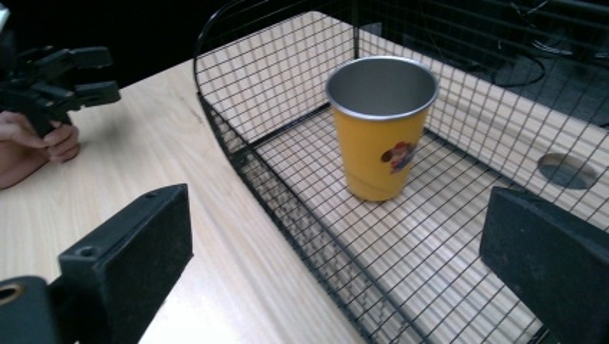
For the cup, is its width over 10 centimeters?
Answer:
no
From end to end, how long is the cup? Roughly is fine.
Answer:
roughly 12 centimeters
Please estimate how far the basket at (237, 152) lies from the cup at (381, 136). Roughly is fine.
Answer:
roughly 20 centimeters
